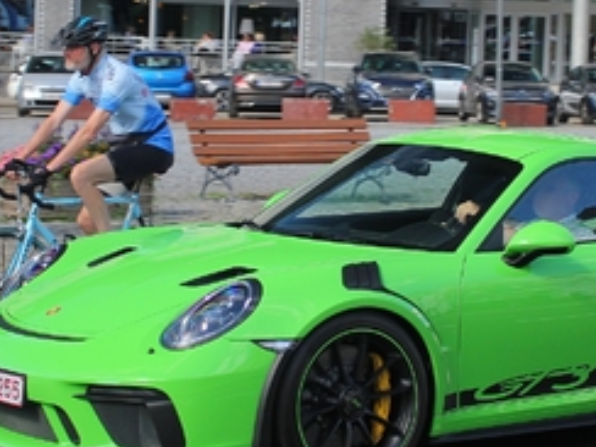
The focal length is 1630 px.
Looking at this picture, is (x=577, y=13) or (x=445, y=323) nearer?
(x=445, y=323)

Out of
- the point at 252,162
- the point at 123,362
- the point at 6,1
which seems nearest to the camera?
the point at 123,362

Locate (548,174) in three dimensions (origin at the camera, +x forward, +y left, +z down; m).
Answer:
(7.12, -1.10, -0.21)

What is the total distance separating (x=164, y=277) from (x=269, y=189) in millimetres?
12329

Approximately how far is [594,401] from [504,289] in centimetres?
74

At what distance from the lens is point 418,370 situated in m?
6.46

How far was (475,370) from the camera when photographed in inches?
262

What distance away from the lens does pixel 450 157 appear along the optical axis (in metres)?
7.39

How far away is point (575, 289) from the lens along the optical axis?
6953mm

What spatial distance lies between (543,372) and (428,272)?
0.73 metres

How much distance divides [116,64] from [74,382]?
4.73 m

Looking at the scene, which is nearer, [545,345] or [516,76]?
[545,345]

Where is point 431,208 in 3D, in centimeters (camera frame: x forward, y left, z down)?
(717, -59, -6)

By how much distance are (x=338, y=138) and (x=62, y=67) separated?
72.7ft

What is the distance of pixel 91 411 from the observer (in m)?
6.08

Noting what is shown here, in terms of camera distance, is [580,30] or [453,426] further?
[580,30]

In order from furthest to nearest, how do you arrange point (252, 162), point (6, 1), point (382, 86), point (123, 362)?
point (6, 1)
point (382, 86)
point (252, 162)
point (123, 362)

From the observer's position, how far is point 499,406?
6.78 m

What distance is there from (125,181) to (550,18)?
42133 millimetres

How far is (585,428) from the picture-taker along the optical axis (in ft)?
25.9

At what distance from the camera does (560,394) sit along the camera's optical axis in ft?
22.9

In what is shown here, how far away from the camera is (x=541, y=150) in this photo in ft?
23.7

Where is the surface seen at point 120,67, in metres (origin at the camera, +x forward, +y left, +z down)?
(10.58, 1.15, -1.01)
